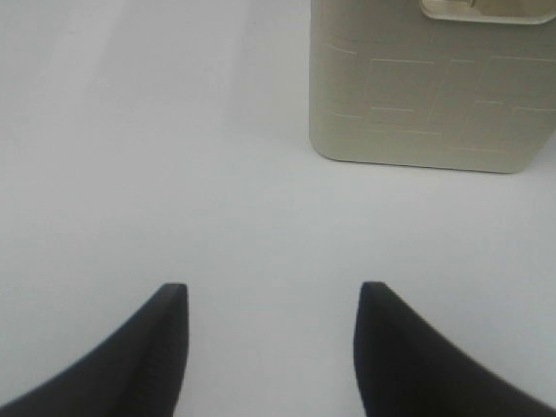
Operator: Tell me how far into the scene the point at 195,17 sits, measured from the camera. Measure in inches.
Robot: 23.8
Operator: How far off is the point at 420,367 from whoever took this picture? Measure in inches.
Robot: 3.2
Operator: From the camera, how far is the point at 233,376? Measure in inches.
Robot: 12.9
